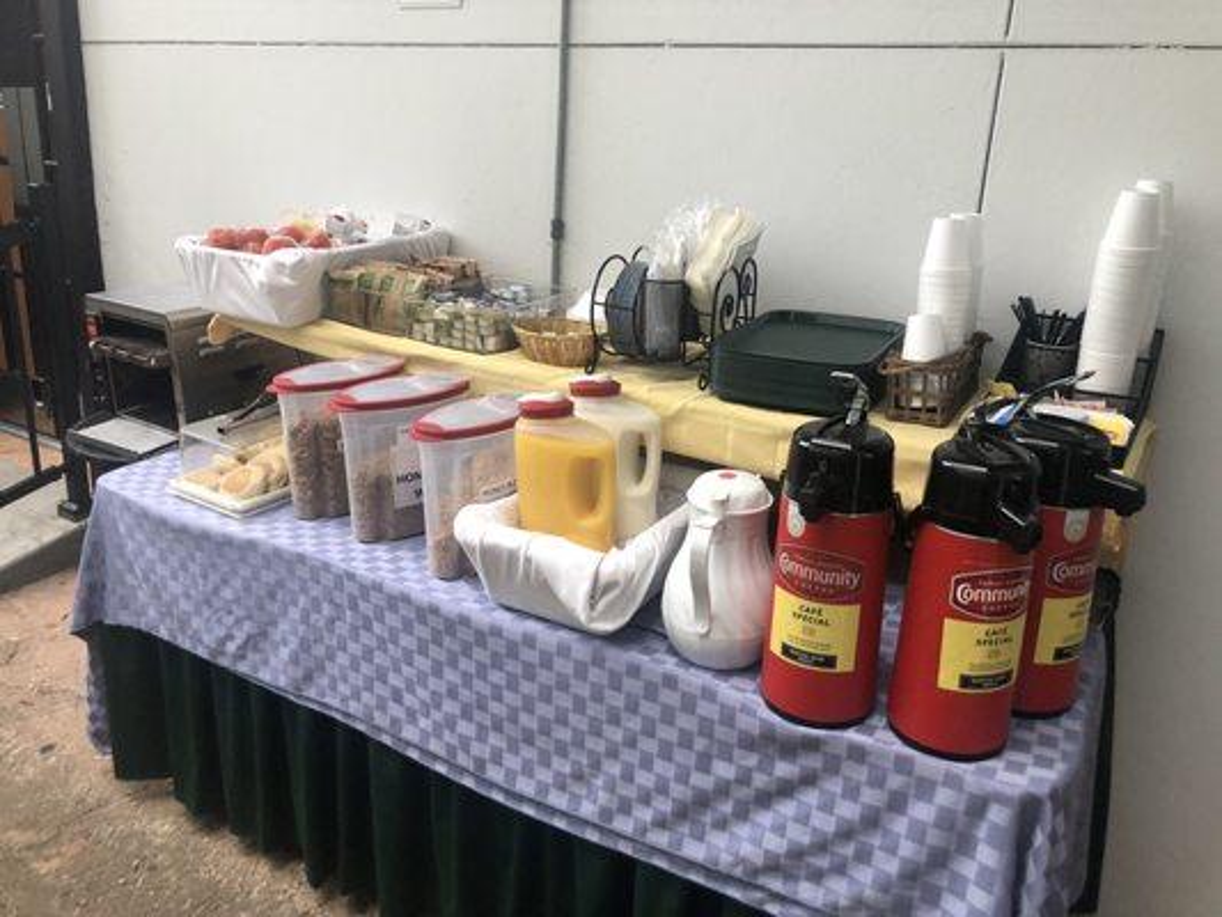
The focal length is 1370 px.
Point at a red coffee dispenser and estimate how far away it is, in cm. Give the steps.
Pixel: (828, 567)
Opposite edges: (815, 723), (851, 379)
Size in the image = √((851 - 815)² + (723 - 379)²) = 346 px
Physical size ≈ 37.2 cm
Distance from the camera = focal length · physical size / size in the image = 1370 · 37.2 / 346 = 147.3 cm
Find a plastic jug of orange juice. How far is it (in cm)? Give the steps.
Pixel: (565, 473)
Opposite edges: (537, 395), (592, 549)
Size in the image = √((592 - 537)² + (549 - 395)²) = 164 px
Physical size ≈ 20.7 cm
Distance from the camera = focal length · physical size / size in the image = 1370 · 20.7 / 164 = 172.9 cm
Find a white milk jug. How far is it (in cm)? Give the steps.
Pixel: (721, 574)
Opposite edges: (711, 668), (732, 471)
Size in the image = √((732 - 711)² + (668 - 471)²) = 198 px
Physical size ≈ 23.2 cm
Distance from the camera = focal length · physical size / size in the image = 1370 · 23.2 / 198 = 160.5 cm
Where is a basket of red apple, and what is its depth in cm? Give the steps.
Pixel: (294, 262)
Opposite edges: (189, 280), (448, 234)
Size in the image = √((448 - 189)² + (280 - 234)²) = 263 px
Physical size ≈ 42.9 cm
Distance from the camera = focal length · physical size / size in the image = 1370 · 42.9 / 263 = 223.5 cm
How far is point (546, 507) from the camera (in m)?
1.75
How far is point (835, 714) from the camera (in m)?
1.53
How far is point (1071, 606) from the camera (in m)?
1.51
